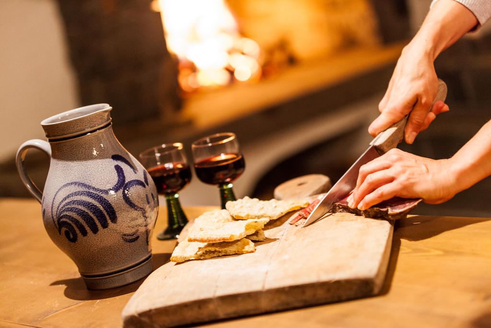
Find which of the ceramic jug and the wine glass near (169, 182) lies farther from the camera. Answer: The wine glass.
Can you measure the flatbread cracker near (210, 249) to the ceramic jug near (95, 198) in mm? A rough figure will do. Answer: About 148 millimetres.
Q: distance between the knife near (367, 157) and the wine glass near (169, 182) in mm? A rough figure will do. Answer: About 282 millimetres.
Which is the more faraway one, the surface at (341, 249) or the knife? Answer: The knife.
